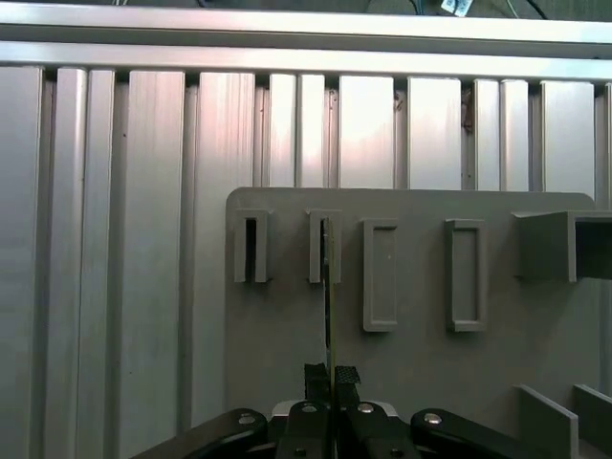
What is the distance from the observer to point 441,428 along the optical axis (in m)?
0.099

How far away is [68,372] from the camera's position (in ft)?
0.672

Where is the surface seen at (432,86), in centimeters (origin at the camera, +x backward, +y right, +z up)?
(-21.7, 7.4, 8.6)

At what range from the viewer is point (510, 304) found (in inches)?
8.12

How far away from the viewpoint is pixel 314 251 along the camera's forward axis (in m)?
0.189

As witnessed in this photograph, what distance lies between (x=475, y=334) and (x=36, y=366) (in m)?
0.240

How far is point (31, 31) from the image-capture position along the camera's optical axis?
0.211 meters

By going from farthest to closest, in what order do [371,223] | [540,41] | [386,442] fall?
[540,41], [371,223], [386,442]

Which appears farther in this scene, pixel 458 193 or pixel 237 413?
pixel 458 193

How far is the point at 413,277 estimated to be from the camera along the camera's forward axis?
8.05 inches

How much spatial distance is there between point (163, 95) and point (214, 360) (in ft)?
0.496

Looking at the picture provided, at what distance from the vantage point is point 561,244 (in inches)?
6.81

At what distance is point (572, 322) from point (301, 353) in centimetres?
15.1

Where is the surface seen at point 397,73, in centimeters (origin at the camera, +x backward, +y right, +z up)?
(-21.7, 5.4, 9.3)

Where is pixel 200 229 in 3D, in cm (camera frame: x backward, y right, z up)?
(-21.0, -5.8, 0.3)

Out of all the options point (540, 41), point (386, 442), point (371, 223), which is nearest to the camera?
point (386, 442)

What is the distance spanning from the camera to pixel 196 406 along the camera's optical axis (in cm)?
20.6

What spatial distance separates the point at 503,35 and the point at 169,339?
10.13 inches

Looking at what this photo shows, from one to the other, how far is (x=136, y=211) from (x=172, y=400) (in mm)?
105

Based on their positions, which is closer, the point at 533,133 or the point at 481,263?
the point at 481,263

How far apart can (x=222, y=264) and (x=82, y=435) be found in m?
0.120

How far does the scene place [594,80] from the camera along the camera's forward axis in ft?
0.726

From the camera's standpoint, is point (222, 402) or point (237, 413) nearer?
point (237, 413)
